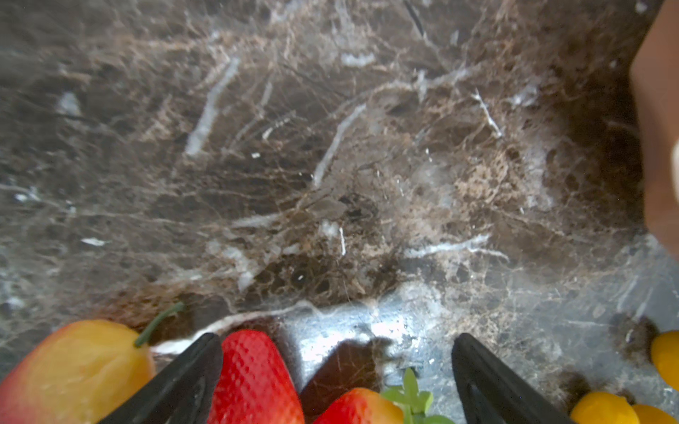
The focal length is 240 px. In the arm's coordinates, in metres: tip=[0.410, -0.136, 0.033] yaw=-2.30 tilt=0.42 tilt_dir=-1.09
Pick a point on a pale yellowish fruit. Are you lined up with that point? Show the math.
Pale yellowish fruit: at (77, 366)
Going straight down, the gripper lands at: (327, 318)
Error right in the picture ≈ -0.086 m
Error up in the picture ≈ 0.005 m (measured parallel to the ground, though from here the point appears below the landing spot)
Picture right, in the arm's axes = (cos(yaw), sin(yaw)) = (cos(-2.30), sin(-2.30)) = (-0.666, -0.746)
Picture up, in the arm's axes = (-sin(yaw), cos(yaw)) = (0.746, -0.666)
Move = error right × picture right + error up × picture up = -0.086 × (-0.666, -0.746) + 0.005 × (0.746, -0.666) = (0.061, 0.061) m
Target = tip + move = (0.410, -0.136) + (0.061, 0.061) = (0.471, -0.075) m
Distance to move = √(0.061² + 0.061²) = 0.086 m
Lined up (within 0.02 m)? 0.086 ≥ 0.02, so no
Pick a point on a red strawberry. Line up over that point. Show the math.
Red strawberry: at (253, 378)
Going straight down, the gripper lands at: (327, 318)
Error right in the picture ≈ -0.032 m
Error up in the picture ≈ -0.011 m
Picture right, in the arm's axes = (cos(yaw), sin(yaw)) = (cos(-2.30), sin(-2.30)) = (-0.666, -0.746)
Picture up, in the arm's axes = (-sin(yaw), cos(yaw)) = (0.746, -0.666)
Move = error right × picture right + error up × picture up = -0.032 × (-0.666, -0.746) + (-0.011) × (0.746, -0.666) = (0.013, 0.031) m
Target = tip + move = (0.410, -0.136) + (0.013, 0.031) = (0.423, -0.105) m
Distance to move = √(0.013² + 0.031²) = 0.034 m
Lined up before moving (within 0.02 m)? 0.034 ≥ 0.02, so no
